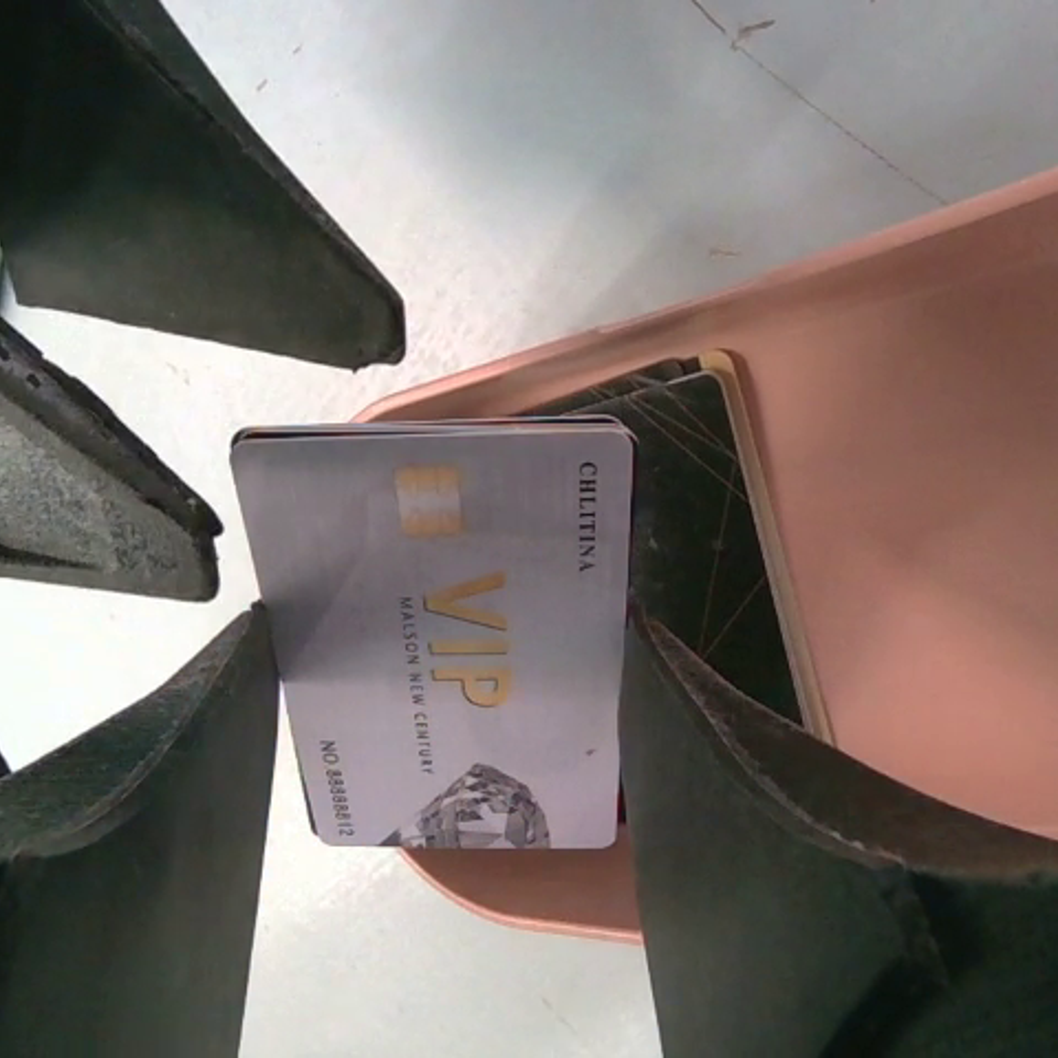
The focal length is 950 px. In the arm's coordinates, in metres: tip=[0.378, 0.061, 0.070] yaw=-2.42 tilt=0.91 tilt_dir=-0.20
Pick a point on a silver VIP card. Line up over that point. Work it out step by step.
Silver VIP card: at (437, 534)
Spot straight below the gripper: (452, 637)
Error right in the image ≈ 0.006 m
Error up in the image ≈ 0.019 m
Image right, in the arm's axes = (cos(yaw), sin(yaw)) = (cos(-2.42), sin(-2.42)) = (-0.751, -0.661)
Image up, in the arm's axes = (-sin(yaw), cos(yaw)) = (0.661, -0.751)
Move = error right · image right + error up · image up = 0.006 · (-0.751, -0.661) + 0.019 · (0.661, -0.751) = (0.008, -0.018) m
Target = tip + move = (0.378, 0.061) + (0.008, -0.018) = (0.386, 0.043) m
Length of the move = √(0.008² + (-0.018)²) = 0.01970 m
Lined up already (within 0.02 m)? 0.01970 < 0.02, so yes
